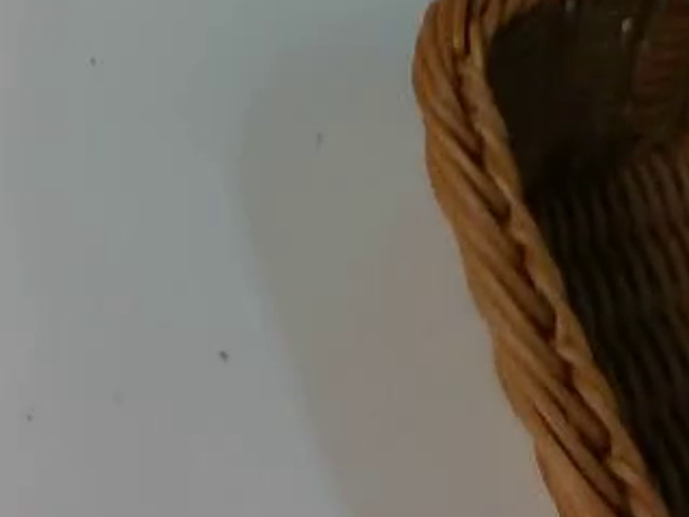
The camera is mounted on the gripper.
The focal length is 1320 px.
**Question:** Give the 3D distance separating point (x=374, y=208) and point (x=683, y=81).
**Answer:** 80 mm

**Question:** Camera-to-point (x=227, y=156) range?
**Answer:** 320 mm

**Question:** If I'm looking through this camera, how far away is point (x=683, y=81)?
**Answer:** 322 mm

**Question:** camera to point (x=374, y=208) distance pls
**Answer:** 322 mm

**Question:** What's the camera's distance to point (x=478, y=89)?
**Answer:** 264 mm

